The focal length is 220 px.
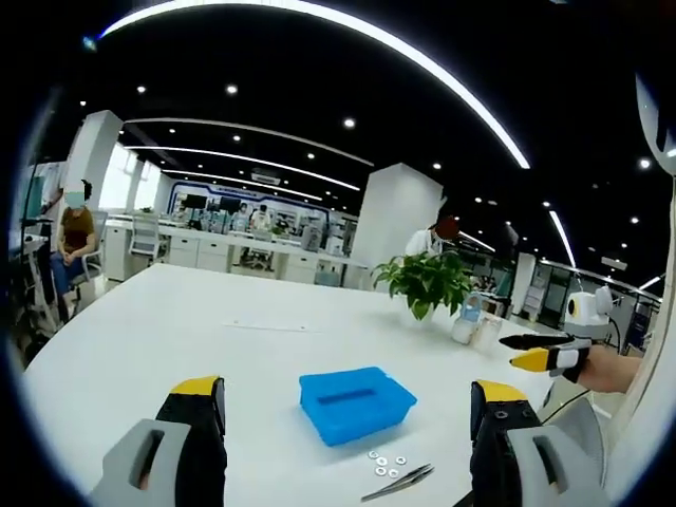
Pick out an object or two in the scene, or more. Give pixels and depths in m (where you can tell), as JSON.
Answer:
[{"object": "metal tweezers", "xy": [399, 482]}, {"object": "washers", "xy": [381, 461], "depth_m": 0.226}, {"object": "container", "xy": [355, 402], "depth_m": 0.350}]

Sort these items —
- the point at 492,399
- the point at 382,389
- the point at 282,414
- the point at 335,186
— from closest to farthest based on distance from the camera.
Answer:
the point at 492,399 → the point at 282,414 → the point at 382,389 → the point at 335,186

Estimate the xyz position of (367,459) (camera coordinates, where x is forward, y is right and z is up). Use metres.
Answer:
(0.226, 0.023, -0.257)

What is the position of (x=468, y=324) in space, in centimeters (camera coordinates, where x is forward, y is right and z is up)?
(74.9, 44.9, -19.6)

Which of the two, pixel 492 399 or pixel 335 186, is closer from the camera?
pixel 492 399

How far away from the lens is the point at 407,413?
31.7cm

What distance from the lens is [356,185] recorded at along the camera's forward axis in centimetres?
510.8

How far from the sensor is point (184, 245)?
199.8 cm

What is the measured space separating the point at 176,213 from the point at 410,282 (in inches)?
210.17

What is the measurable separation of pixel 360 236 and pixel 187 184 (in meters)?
5.107

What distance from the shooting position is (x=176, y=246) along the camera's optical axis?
1.956 m

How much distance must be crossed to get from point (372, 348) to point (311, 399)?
351 millimetres

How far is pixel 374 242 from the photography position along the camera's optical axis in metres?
3.293

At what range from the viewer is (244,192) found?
16.293 ft

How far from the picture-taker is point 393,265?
0.877m

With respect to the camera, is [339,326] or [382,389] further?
[339,326]

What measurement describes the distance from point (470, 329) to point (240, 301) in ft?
2.774

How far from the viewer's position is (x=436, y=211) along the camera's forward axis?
3.299 m
